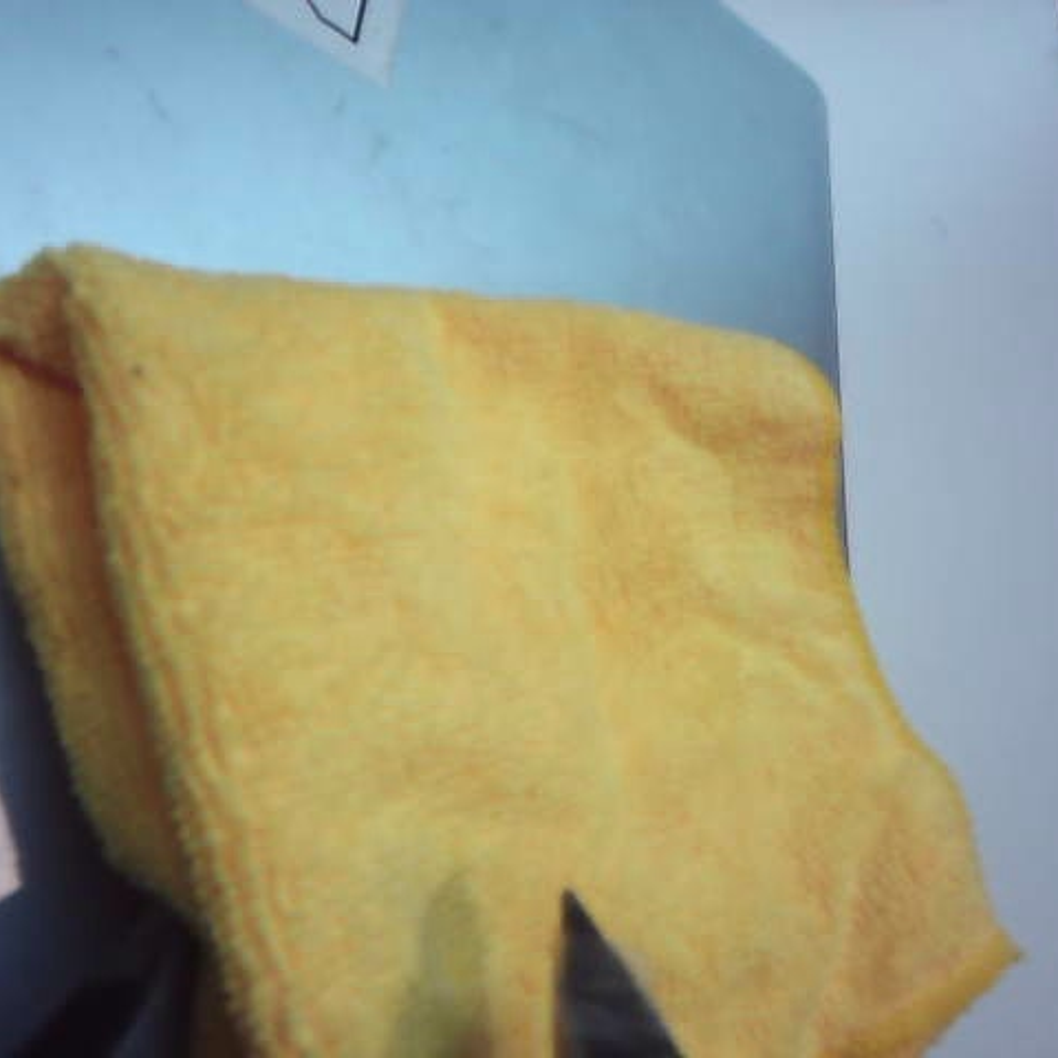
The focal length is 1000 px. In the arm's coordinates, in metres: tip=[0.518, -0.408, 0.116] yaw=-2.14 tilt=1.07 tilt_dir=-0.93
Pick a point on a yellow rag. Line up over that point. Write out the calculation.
Yellow rag: pixel (441, 607)
Spot straight below the gripper: (327, 937)
Offset right in the image ≈ 0.014 m
Offset up in the image ≈ 0.041 m
Image right, in the arm's axes = (cos(yaw), sin(yaw)) = (cos(-2.14), sin(-2.14)) = (-0.539, -0.842)
Image up, in the arm's axes = (-sin(yaw), cos(yaw)) = (0.842, -0.539)
Move = offset right × image right + offset up × image up = 0.014 × (-0.539, -0.842) + 0.041 × (0.842, -0.539) = (0.027, -0.034) m
New position = tip + move = (0.518, -0.408) + (0.027, -0.034) = (0.545, -0.442) m
Length of the move = √(0.027² + (-0.034)²) = 0.043 m
Lined up before the move (within 0.02 m)? 0.043 ≥ 0.02, so no
